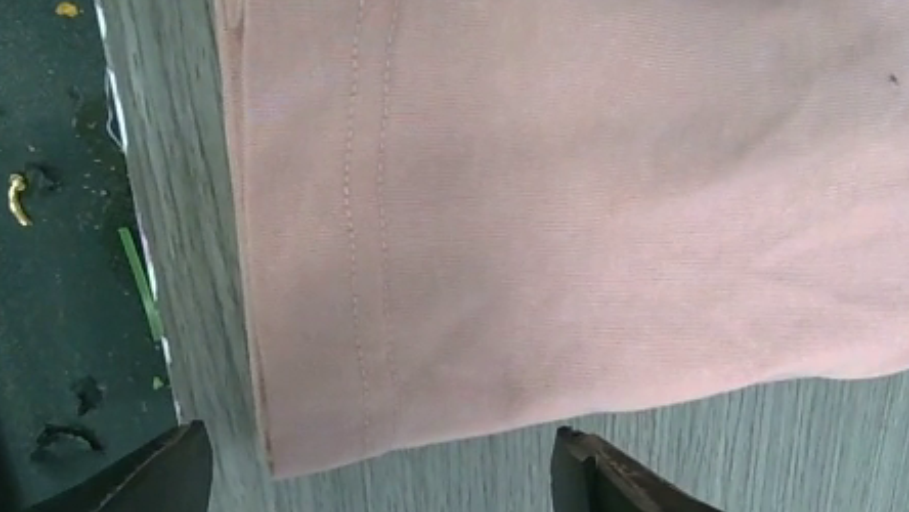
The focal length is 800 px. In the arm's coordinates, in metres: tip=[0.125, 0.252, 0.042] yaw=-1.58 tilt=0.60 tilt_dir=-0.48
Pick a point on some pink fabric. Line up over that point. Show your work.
Pink fabric: pixel (596, 138)
Going straight down, the gripper lands at: (360, 414)
Gap right in the image ≈ 0.051 m
Gap up in the image ≈ 0.054 m
Image right, in the arm's axes = (cos(yaw), sin(yaw)) = (cos(-1.58), sin(-1.58)) = (-0.009, -1.000)
Image up, in the arm's axes = (-sin(yaw), cos(yaw)) = (1.000, -0.009)
Move = gap right * image right + gap up * image up = 0.051 * (-0.009, -1.000) + 0.054 * (1.000, -0.009) = (0.054, -0.051) m
New position = tip + move = (0.125, 0.252) + (0.054, -0.051) = (0.179, 0.201) m
Length of the move = sqrt(0.054^2 + (-0.051)^2) = 0.074 m
Lined up to begin with (within 0.02 m)? 0.074 >= 0.02, so no
